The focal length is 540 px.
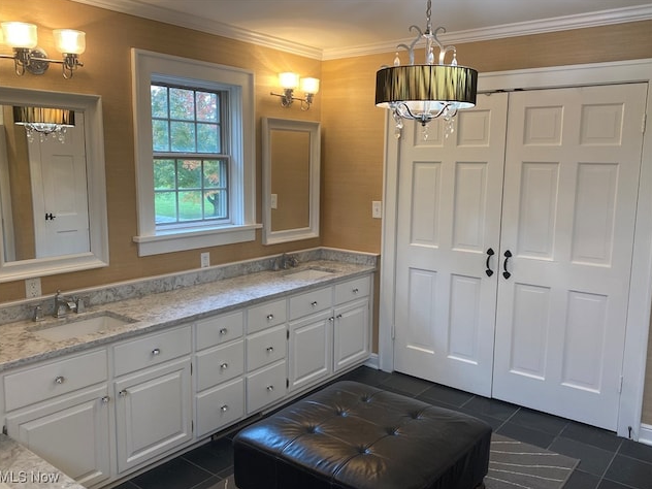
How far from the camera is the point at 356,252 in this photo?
4.42m

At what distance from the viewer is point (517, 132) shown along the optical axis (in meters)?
3.56

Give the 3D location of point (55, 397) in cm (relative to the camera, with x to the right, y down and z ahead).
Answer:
(-120, 68, 241)

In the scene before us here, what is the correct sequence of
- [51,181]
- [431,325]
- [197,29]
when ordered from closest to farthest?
[51,181]
[197,29]
[431,325]

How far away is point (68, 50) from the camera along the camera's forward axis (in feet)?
8.91

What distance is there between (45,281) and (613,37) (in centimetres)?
347

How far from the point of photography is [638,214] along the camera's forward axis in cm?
320

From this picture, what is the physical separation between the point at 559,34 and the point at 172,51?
2381 mm

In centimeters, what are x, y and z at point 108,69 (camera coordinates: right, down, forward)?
(-120, -97, 302)

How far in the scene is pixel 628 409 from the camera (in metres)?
3.35

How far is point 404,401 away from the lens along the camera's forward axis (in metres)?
2.80

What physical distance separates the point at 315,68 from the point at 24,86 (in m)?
2.29

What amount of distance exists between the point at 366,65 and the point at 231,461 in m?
2.95

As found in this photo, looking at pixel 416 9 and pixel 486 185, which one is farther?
pixel 486 185

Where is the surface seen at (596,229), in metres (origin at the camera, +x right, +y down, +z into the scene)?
(1.66, -0.09, 3.35)

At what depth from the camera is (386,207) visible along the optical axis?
4207 millimetres

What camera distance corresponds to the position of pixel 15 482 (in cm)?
204

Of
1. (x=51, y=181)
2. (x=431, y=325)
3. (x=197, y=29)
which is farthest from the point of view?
(x=431, y=325)

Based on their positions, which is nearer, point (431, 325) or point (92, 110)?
point (92, 110)

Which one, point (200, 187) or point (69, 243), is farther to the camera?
point (200, 187)

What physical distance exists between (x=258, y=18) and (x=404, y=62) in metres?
1.22

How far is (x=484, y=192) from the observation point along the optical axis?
12.3ft

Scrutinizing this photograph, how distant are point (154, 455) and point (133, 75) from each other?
2.10 m
